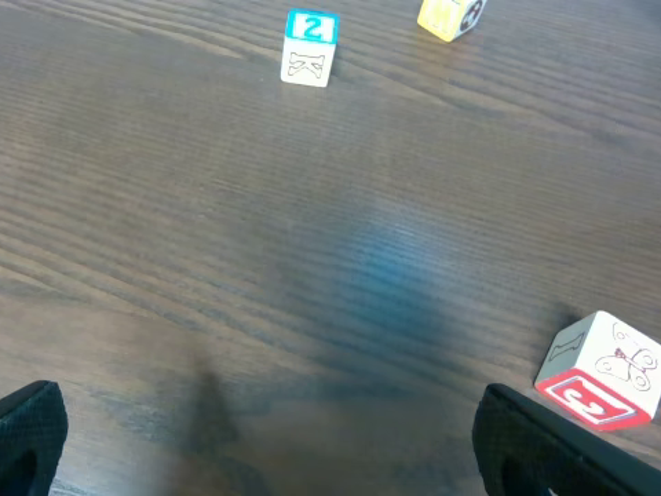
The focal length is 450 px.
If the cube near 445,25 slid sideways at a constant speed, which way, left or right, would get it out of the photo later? left
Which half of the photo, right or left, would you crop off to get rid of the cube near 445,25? right
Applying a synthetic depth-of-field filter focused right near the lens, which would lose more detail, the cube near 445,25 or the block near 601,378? the cube
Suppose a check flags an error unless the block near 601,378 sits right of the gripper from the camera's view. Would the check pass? yes
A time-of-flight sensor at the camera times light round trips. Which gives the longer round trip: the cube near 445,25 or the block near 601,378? the cube
